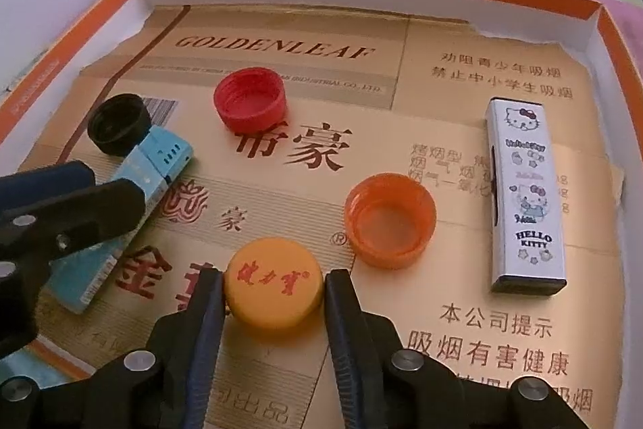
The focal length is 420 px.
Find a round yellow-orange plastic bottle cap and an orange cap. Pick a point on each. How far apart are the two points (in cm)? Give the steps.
Round yellow-orange plastic bottle cap: pixel (271, 278), depth ≈ 11.8 cm
Orange cap: pixel (388, 209), depth ≈ 13.6 cm
Difference across the image ≈ 4.3 cm
Depth difference = 13.6 − 11.8 = 1.8 cm
Straight-line distance = √(difference across the image² + depth difference²) = √(4.3² + 1.8²) = 4.7 cm
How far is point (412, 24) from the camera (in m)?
0.212
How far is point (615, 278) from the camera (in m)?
0.110
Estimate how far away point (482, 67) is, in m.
0.183
